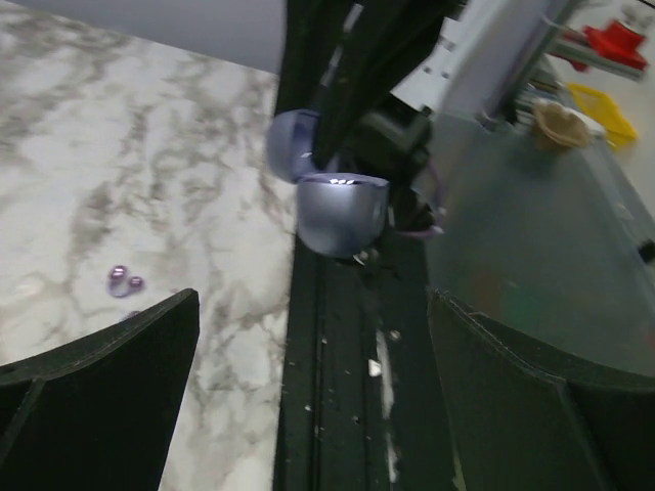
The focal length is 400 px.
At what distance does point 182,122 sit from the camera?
0.514m

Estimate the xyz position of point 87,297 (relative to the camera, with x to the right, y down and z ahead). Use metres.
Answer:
(-0.214, 0.041, 0.350)

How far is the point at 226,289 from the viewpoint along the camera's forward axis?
0.392 metres

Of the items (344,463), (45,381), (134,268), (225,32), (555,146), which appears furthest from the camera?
(555,146)

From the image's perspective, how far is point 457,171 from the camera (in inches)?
24.23

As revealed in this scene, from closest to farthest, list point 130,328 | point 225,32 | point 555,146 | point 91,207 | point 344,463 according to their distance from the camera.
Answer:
point 130,328, point 344,463, point 91,207, point 225,32, point 555,146

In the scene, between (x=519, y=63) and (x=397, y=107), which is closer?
(x=397, y=107)

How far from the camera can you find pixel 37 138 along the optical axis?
1.424 ft

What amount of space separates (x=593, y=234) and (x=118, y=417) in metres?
0.700

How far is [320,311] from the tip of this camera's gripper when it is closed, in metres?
0.264

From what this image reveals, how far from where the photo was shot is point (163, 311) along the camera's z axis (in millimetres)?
120

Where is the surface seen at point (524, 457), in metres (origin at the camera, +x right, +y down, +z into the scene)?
(0.037, 0.040, 0.076)

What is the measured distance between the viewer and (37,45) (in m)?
0.522

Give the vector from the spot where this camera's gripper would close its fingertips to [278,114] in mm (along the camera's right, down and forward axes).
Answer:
(-14, -73, 9)

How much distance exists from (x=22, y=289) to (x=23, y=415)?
1.139 ft

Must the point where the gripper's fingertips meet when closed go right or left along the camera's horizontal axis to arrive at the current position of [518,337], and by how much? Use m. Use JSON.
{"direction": "right", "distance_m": 0.052}

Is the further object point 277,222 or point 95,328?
point 277,222

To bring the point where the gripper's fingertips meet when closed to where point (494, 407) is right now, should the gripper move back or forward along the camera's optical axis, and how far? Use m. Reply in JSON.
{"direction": "back", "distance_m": 0.060}

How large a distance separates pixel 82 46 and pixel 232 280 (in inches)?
16.65

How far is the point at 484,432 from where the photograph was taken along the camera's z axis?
0.312 feet

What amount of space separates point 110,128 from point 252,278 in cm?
26.1

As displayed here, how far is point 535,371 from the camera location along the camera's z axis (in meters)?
0.075

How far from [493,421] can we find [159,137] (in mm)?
499

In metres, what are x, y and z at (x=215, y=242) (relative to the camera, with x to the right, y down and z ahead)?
(-0.120, -0.008, 0.420)

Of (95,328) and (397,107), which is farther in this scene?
(397,107)

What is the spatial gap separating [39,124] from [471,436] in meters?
0.536

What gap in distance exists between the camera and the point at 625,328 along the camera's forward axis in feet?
1.687
